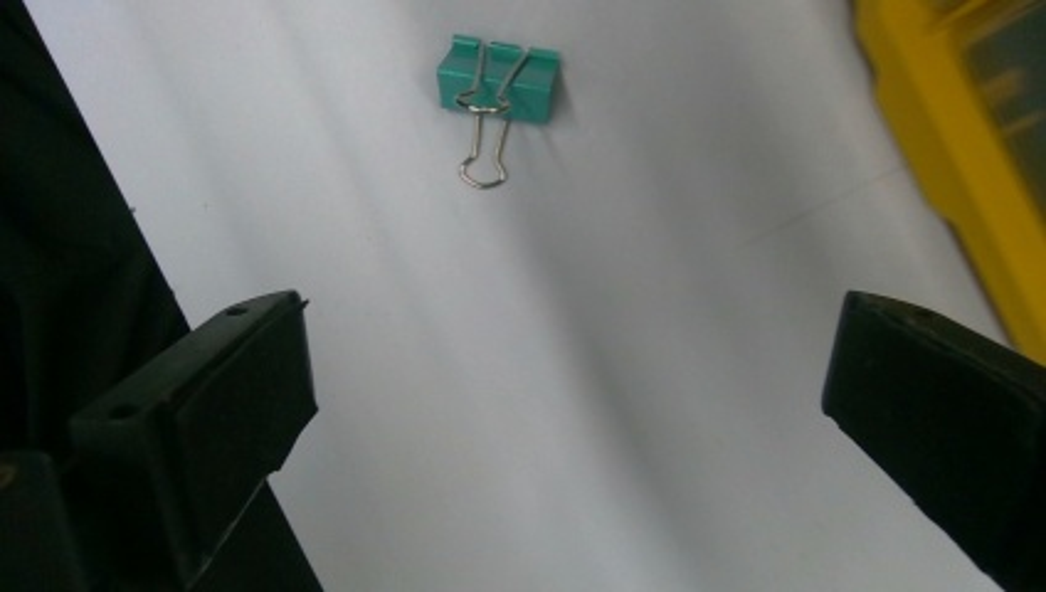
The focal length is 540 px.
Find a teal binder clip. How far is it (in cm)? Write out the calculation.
Location: (494, 77)
Edges: (478, 188), (502, 45)
Size in the image = √((502 - 478)² + (188 - 45)²) = 145 px
Actual size ≈ 5.5 cm
Distance = focal length × actual size / size in the image = 540 × 5.5 / 145 = 20.5 cm
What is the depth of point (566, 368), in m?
0.215
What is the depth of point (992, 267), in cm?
19.0
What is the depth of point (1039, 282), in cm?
18.2
